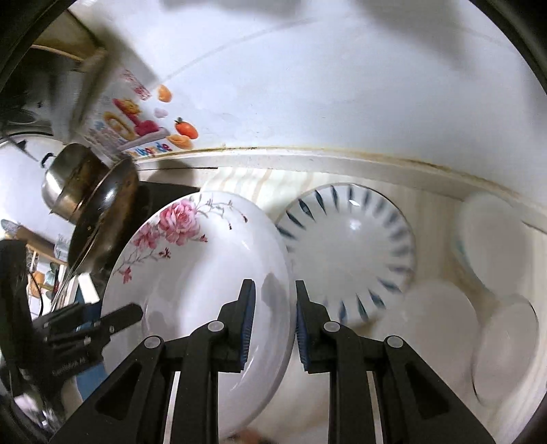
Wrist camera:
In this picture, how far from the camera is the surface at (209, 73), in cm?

Depth: 21.6 cm.

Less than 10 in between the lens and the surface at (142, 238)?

Yes.

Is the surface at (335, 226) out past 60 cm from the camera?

No.

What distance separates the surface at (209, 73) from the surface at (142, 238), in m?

About 0.231 m, straight-line.

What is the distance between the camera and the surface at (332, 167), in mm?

I'd say 299 mm.

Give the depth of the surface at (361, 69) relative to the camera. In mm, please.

The surface at (361, 69) sits about 146 mm away.

